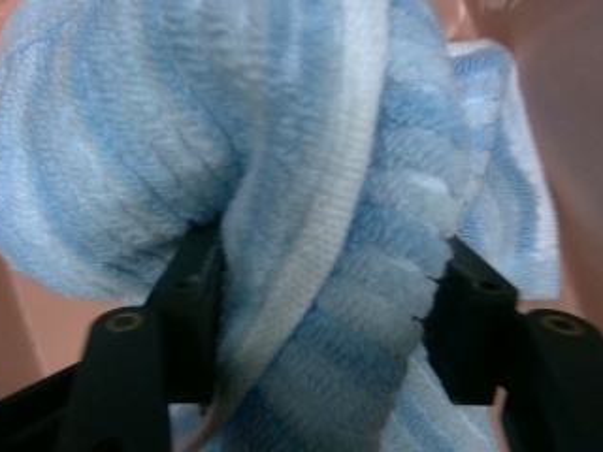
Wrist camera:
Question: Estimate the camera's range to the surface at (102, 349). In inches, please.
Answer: About 2.2 in.

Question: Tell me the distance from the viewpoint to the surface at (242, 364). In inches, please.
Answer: About 2.8 in.

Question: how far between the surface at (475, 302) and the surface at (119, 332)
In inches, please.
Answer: About 2.2 in.

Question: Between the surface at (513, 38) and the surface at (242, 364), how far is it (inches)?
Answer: About 5.1 in.

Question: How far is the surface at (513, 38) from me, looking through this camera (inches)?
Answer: About 5.2 in.

